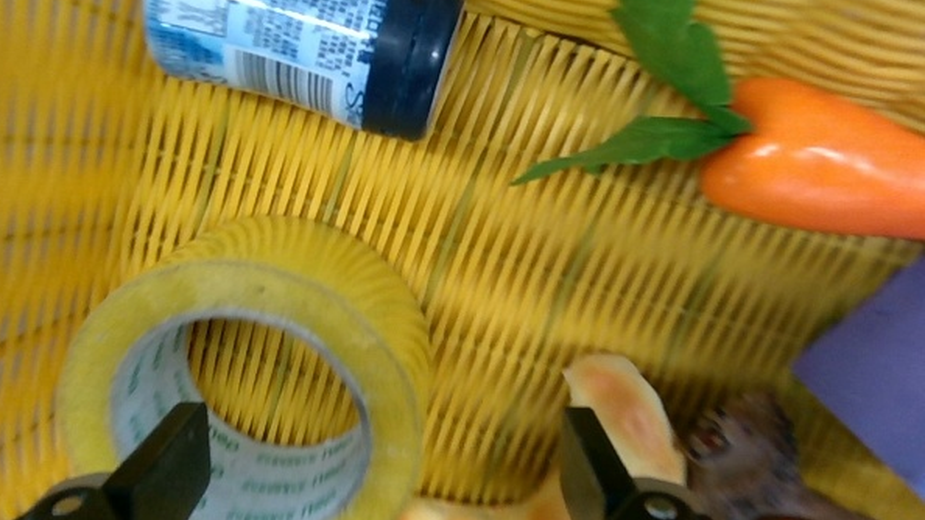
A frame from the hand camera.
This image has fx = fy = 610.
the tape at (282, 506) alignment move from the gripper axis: Left: 4 cm, then down: 5 cm.
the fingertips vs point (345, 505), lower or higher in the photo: Higher.
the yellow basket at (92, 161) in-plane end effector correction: Left: 10 cm, then up: 7 cm.
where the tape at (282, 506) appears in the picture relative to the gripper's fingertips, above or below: Below.
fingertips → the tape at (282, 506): 7 cm.
